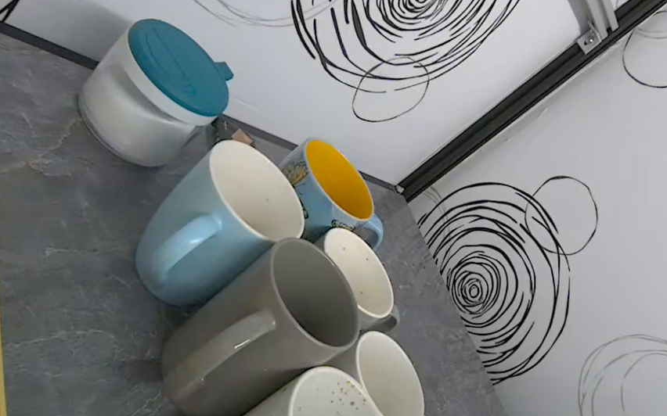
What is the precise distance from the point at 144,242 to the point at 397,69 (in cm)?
43.2

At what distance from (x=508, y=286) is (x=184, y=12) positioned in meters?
0.589

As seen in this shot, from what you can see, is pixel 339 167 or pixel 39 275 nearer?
pixel 39 275

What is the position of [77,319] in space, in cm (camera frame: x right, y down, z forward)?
(-15.4, 6.6, 36.1)

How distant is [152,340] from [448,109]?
23.13 inches

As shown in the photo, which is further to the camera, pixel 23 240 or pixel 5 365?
pixel 23 240

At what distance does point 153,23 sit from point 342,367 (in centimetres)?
29.2

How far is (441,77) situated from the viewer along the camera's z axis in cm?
76.3

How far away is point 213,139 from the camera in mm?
575

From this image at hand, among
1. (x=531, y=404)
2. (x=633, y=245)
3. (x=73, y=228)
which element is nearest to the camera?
(x=73, y=228)

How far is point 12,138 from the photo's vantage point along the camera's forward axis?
40.6cm

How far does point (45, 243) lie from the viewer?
1.234 feet

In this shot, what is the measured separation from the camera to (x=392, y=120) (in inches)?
31.63

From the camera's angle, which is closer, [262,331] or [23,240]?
[262,331]

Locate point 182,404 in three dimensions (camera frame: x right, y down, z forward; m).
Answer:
(-0.094, 0.121, 0.364)

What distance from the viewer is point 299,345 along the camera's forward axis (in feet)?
1.061

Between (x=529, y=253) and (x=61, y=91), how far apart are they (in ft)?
2.134

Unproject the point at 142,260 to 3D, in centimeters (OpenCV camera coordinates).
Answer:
(-13.1, 3.6, 40.6)

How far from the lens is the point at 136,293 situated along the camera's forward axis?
15.83 inches

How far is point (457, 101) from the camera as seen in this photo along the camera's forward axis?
82.3cm

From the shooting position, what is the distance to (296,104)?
0.700 meters

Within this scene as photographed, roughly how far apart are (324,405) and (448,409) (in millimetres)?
307

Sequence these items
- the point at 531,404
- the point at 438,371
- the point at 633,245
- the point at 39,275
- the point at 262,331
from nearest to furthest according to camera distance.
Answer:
the point at 262,331 < the point at 39,275 < the point at 438,371 < the point at 633,245 < the point at 531,404
